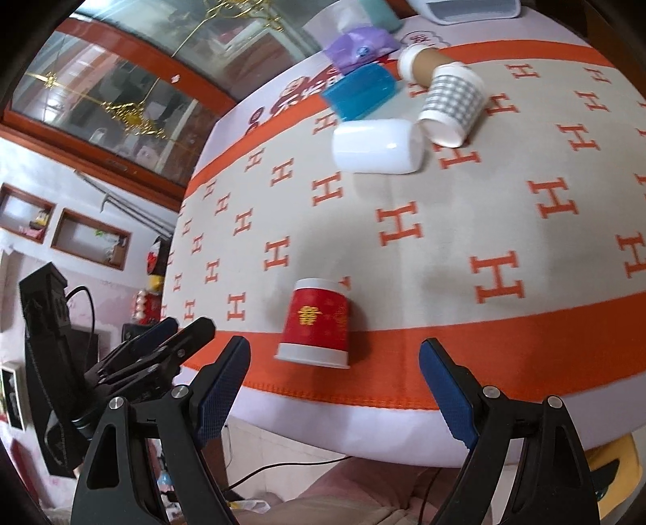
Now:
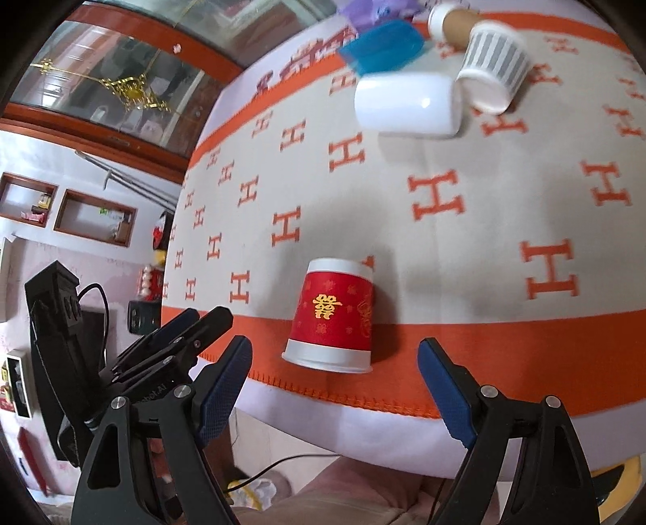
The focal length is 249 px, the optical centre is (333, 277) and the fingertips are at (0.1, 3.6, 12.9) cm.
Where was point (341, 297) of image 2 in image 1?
[321, 307]
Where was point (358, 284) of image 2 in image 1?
[334, 298]
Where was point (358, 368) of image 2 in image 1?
[337, 364]
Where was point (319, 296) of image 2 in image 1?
[304, 307]
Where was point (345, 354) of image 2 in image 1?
[325, 353]
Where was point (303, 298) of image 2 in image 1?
[290, 311]
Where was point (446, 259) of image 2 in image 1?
[407, 275]
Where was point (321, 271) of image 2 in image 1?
[305, 288]
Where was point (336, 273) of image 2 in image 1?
[317, 289]
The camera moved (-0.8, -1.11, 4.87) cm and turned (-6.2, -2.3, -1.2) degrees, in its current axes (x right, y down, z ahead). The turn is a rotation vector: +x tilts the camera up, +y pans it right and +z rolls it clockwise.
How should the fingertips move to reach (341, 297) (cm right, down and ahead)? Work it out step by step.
Match in image 1: (321, 307)
Lens distortion: small
Corrected for the turn = (321, 307) rotated by (6.2, 2.3, 1.2) degrees = (331, 280)
Disparity in y = 280 − 297 = -17 px
Pixels from centre = 280 − 277 = 3 px
Depth = (focal length × move down − pixels from centre × move ahead) ÷ disparity = (249 × (-1.11) − 3 × 4.87) ÷ (-17) = (-276.39 − 14.61) ÷ (-17) = -291 ÷ (-17) = 17.1 cm
Right of the camera = (x − centre x) × depth ÷ focal length = (341 − 333) × 17.1 ÷ 249 = 0.5 cm
Down from the camera = (y − centre y) × depth ÷ focal length = (297 − 277) × 17.1 ÷ 249 = 1.4 cm
From the fingertips = (right, down, depth) − fingertips = (0.5, 1.4, 17.1) − (0.1, 3.6, 12.9) = (0.4, -2.2, 4.2) cm
Between the fingers? no
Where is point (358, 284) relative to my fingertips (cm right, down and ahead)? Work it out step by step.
Match in image 1: (334, 298)
Lens distortion: too large to triangulate
Estimated depth ≈ 18.1 cm
Right of the camera = (x − centre x) × depth ÷ focal length = (358 − 333) × 18.1 ÷ 249 = 1.8 cm
Down from the camera = (y − centre y) × depth ÷ focal length = (284 − 277) × 18.1 ÷ 249 = 0.5 cm
From the fingertips = (right, down, depth) − fingertips = (1.8, 0.5, 18.1) − (0.1, 3.6, 12.9) = (1.7, -3.1, 5.2) cm
Between the fingers? no
